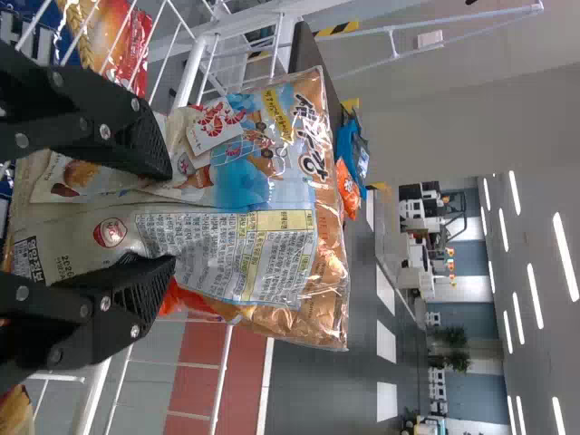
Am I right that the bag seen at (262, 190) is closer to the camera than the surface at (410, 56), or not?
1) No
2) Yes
2
